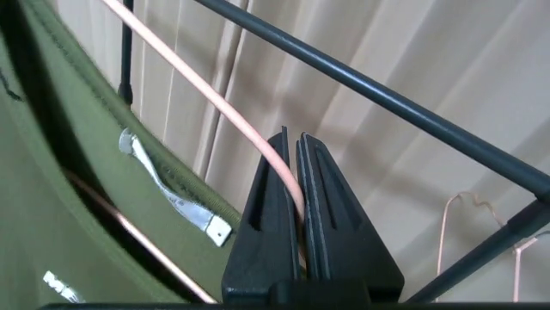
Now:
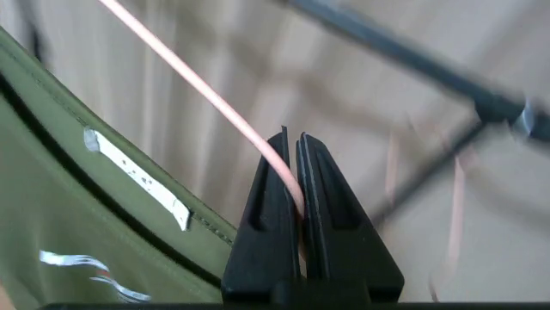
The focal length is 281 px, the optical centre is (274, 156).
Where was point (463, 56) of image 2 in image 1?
[517, 137]
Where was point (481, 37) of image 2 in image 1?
[536, 121]
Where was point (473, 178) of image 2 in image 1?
[533, 262]
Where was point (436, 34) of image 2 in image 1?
[487, 115]
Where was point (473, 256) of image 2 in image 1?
out of view
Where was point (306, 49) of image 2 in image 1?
[358, 118]
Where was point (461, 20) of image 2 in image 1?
[513, 104]
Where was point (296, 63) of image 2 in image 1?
[348, 130]
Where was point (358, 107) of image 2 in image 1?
[406, 175]
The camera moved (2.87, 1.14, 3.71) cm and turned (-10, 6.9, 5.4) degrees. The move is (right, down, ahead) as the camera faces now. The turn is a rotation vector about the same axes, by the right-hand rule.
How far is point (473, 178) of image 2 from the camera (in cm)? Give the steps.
In image 1: (533, 262)
Lens distortion: small
Corrected for the turn = (533, 262) rotated by (10, -6.9, -5.4) degrees = (474, 182)
Parallax in y = 182 - 178 = 4 px, too small to triangulate
Depth ≈ 53.1 cm
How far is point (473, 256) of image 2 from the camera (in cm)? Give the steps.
In image 1: out of view, so can't triangulate
Depth ≈ 63.0 cm
